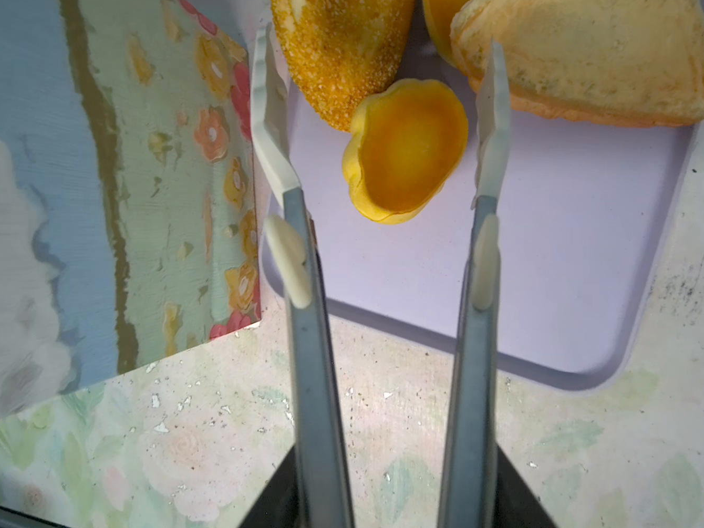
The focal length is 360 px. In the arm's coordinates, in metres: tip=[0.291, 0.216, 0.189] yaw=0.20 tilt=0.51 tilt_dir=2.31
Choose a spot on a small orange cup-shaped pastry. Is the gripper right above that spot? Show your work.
Small orange cup-shaped pastry: at (406, 154)
Going straight down, the gripper lands at: (385, 458)
Gap right in the image ~ -0.021 m (measured in the arm's xy plane; from this camera angle, the point appears right of the landing spot)
Gap up in the image ~ 0.103 m
Image right, in the arm's axes = (cos(yaw), sin(yaw)) = (cos(0.20), sin(0.20)) = (0.980, 0.199)
Image up, in the arm's axes = (-sin(yaw), cos(yaw)) = (-0.199, 0.980)
Move = gap right * image right + gap up * image up = -0.021 * (0.980, 0.199) + 0.103 * (-0.199, 0.980) = (-0.041, 0.097) m
New position = tip + move = (0.291, 0.216) + (-0.041, 0.097) = (0.250, 0.313) m
Distance to move = sqrt((-0.041)**2 + 0.097**2) = 0.105 m
Lined up (within 0.02 m)? 0.105 >= 0.02, so no
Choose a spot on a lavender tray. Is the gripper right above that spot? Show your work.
Lavender tray: at (549, 277)
Going straight down, the gripper lands at: (385, 458)
Gap right in the image ~ 0.068 m
Gap up in the image ~ 0.032 m
Image right, in the arm's axes = (cos(yaw), sin(yaw)) = (cos(0.20), sin(0.20)) = (0.980, 0.199)
Image up, in the arm's axes = (-sin(yaw), cos(yaw)) = (-0.199, 0.980)
Move = gap right * image right + gap up * image up = 0.068 * (0.980, 0.199) + 0.032 * (-0.199, 0.980) = (0.060, 0.045) m
New position = tip + move = (0.291, 0.216) + (0.060, 0.045) = (0.351, 0.261) m
Distance to move = sqrt(0.060**2 + 0.045**2) = 0.075 m
Lined up (within 0.02 m)? 0.075 >= 0.02, so no
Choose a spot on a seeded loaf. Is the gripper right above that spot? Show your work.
Seeded loaf: at (340, 7)
Going straight down, the gripper lands at: (385, 458)
Gap right in the image ~ -0.056 m
Gap up in the image ~ 0.180 m
Image right, in the arm's axes = (cos(yaw), sin(yaw)) = (cos(0.20), sin(0.20)) = (0.980, 0.199)
Image up, in the arm's axes = (-sin(yaw), cos(yaw)) = (-0.199, 0.980)
Move = gap right * image right + gap up * image up = -0.056 * (0.980, 0.199) + 0.180 * (-0.199, 0.980) = (-0.091, 0.165) m
New position = tip + move = (0.291, 0.216) + (-0.091, 0.165) = (0.200, 0.381) m
Distance to move = sqrt((-0.091)**2 + 0.165**2) = 0.188 m
Lined up (within 0.02 m)? 0.188 >= 0.02, so no
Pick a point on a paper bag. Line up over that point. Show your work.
Paper bag: at (13, 143)
Going straight down, the gripper lands at: (385, 458)
Gap right in the image ~ -0.146 m
Gap up in the image ~ 0.089 m
Image right, in the arm's axes = (cos(yaw), sin(yaw)) = (cos(0.20), sin(0.20)) = (0.980, 0.199)
Image up, in the arm's axes = (-sin(yaw), cos(yaw)) = (-0.199, 0.980)
Move = gap right * image right + gap up * image up = -0.146 * (0.980, 0.199) + 0.089 * (-0.199, 0.980) = (-0.161, 0.058) m
New position = tip + move = (0.291, 0.216) + (-0.161, 0.058) = (0.130, 0.274) m
Distance to move = sqrt((-0.161)**2 + 0.058**2) = 0.171 m
Lined up already (within 0.02 m)? 0.171 >= 0.02, so no
